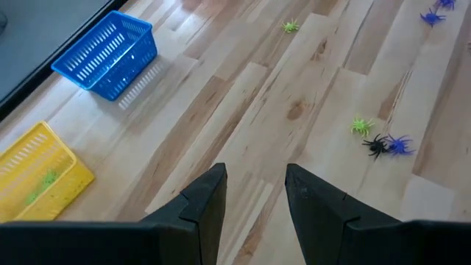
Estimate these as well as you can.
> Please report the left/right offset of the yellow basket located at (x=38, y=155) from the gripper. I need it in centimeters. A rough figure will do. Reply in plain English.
Measured left/right from the fingertips, the yellow basket located at (x=38, y=155) sits 31 cm to the left.
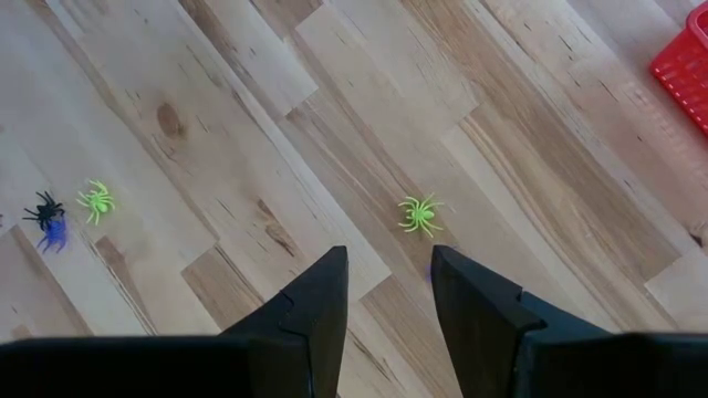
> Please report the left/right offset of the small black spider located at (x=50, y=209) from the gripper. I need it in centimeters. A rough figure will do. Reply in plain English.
Measured left/right from the fingertips, the small black spider located at (x=50, y=209) sits 27 cm to the left.
